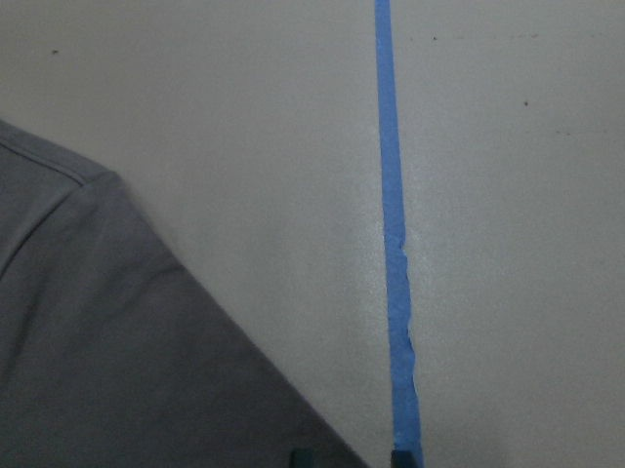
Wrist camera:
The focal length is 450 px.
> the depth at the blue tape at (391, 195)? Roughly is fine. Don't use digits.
Two hundred twenty-three millimetres.
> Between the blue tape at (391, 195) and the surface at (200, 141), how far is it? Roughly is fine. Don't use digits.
One hundred eight millimetres.
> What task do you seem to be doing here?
I seem to be handling or folding a dark grey piece of fabric on a table.
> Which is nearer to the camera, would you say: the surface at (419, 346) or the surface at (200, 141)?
The surface at (419, 346).
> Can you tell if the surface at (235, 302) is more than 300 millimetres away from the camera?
No.
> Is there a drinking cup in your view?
No, there isn't.
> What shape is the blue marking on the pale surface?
A long, narrow strip
